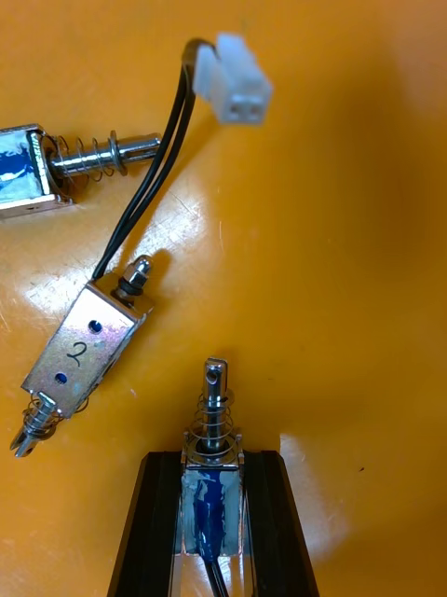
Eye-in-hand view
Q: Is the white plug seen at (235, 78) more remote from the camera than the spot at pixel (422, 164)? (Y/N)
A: N
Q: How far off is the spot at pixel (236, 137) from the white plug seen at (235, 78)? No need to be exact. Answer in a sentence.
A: The white plug seen at (235, 78) and the spot at pixel (236, 137) are 2 inches apart.
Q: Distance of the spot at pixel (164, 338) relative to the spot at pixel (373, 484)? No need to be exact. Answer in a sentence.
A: Taking depth into account, the spot at pixel (373, 484) and the spot at pixel (164, 338) are 3 inches apart.
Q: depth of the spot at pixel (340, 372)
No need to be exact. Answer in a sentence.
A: The depth of the spot at pixel (340, 372) is 4 inches.
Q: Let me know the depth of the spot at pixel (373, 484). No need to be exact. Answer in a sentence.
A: The camera is separated from the spot at pixel (373, 484) by 4 inches.
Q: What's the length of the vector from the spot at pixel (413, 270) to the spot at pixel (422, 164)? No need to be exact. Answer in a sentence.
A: The spot at pixel (422, 164) lies at a distance from the spot at pixel (413, 270) of about 1 inch.
